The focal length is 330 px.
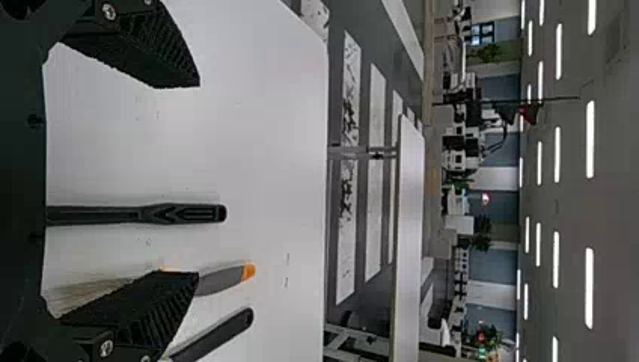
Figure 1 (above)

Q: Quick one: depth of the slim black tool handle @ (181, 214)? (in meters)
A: 0.31 m
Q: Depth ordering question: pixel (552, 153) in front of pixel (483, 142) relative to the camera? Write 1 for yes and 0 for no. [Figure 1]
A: 1
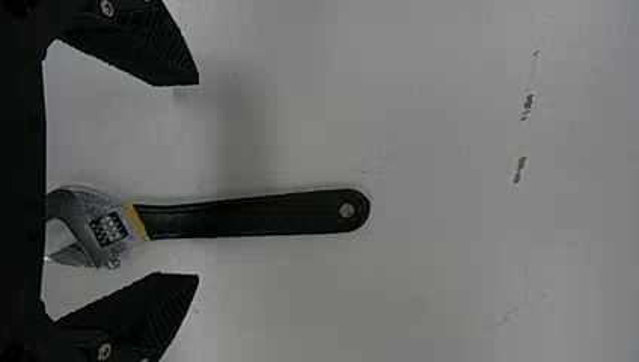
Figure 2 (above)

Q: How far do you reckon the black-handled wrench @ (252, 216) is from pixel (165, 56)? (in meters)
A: 0.09 m
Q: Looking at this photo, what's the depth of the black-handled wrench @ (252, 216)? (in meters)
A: 0.19 m
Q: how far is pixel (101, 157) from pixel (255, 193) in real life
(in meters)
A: 0.09 m
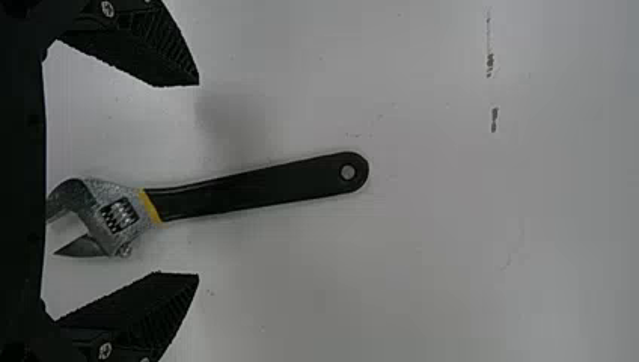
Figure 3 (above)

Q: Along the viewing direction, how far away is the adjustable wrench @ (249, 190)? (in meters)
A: 0.19 m
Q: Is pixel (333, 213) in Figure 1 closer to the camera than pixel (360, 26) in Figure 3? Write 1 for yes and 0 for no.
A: 0
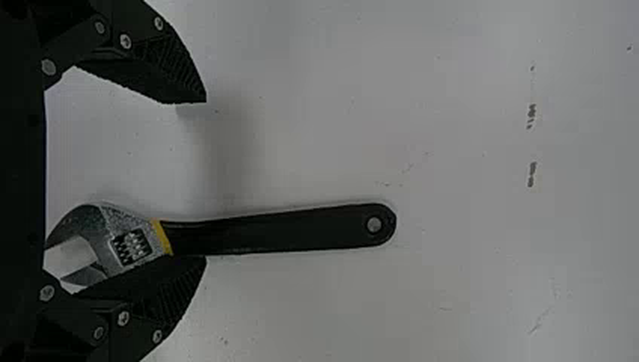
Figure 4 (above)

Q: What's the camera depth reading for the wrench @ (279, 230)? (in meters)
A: 0.19 m
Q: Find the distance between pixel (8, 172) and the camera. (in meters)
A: 0.08 m
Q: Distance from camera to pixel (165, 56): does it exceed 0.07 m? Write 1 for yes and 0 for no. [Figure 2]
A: 1
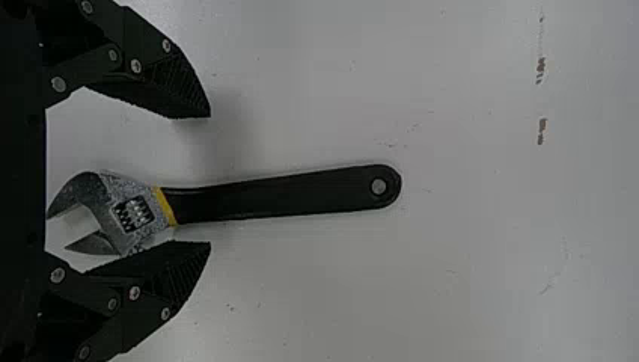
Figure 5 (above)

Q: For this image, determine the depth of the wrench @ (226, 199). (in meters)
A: 0.18 m
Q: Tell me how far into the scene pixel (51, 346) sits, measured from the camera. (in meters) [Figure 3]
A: 0.09 m
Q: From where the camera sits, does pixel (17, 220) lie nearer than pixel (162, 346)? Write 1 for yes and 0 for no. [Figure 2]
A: 1
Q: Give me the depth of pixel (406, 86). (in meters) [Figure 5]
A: 0.19 m
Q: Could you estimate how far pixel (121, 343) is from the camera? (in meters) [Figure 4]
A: 0.11 m
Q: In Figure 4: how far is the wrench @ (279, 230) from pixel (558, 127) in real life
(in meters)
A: 0.19 m
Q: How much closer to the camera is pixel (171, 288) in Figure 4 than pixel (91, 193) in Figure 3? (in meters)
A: 0.04 m
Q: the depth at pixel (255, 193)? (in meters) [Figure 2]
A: 0.19 m
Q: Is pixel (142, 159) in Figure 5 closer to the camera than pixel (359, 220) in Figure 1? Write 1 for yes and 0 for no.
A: 1
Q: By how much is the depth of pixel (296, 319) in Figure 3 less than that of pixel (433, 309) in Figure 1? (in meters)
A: 7.91 m
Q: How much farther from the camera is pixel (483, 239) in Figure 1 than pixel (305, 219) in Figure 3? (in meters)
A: 11.95 m
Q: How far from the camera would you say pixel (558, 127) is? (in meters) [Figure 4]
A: 0.21 m
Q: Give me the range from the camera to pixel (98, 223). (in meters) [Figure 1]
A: 0.24 m
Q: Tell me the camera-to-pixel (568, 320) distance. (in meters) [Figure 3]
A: 0.22 m
